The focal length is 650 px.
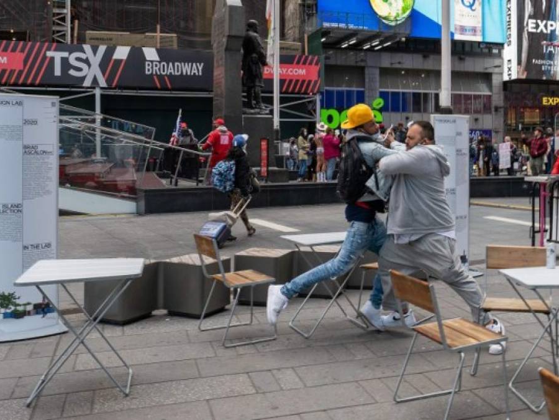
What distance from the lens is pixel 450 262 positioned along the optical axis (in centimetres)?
477

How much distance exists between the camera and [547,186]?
30.9 feet

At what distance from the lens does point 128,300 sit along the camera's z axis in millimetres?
5929

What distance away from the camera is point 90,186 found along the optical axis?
49.9 feet

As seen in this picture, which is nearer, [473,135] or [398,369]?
[398,369]

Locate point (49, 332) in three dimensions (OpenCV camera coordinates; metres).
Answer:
(-1.99, 1.06, 5.54)

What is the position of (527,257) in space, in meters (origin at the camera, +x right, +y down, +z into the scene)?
(1.87, 0.35, 4.87)

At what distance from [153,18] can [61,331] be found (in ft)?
111

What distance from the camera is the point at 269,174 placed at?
17.3 metres

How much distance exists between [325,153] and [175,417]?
51.2 feet

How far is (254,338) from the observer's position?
18.0ft

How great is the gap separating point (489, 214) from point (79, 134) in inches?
379

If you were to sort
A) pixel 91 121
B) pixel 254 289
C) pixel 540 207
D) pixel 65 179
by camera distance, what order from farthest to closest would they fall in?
pixel 91 121
pixel 65 179
pixel 540 207
pixel 254 289

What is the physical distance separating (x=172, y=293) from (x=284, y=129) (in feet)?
96.9

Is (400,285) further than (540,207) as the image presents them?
No

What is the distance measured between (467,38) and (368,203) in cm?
4263

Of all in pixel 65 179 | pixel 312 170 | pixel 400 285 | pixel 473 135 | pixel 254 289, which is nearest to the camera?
pixel 400 285

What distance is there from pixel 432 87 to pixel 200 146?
32664 millimetres

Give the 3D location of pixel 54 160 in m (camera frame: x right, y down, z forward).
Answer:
(-1.94, -0.43, 5.54)

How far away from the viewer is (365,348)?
516cm

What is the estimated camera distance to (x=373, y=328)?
5.67 m

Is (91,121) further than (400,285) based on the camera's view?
Yes

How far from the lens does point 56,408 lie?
4019mm
